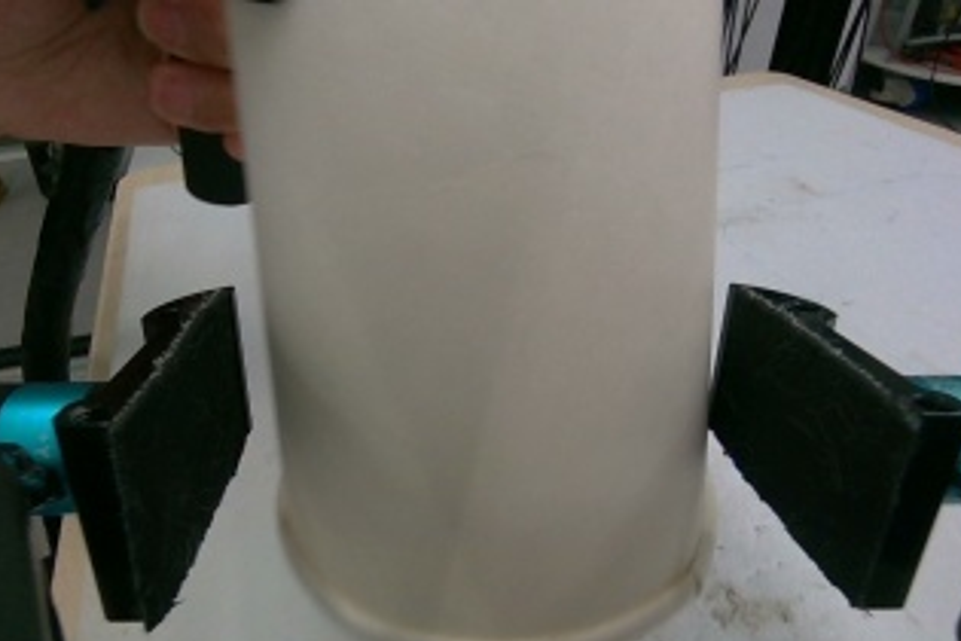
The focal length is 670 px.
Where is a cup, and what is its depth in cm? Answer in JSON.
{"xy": [483, 306], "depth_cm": 7.6}
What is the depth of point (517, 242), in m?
0.07
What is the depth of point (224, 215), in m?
0.40
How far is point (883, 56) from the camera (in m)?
2.41
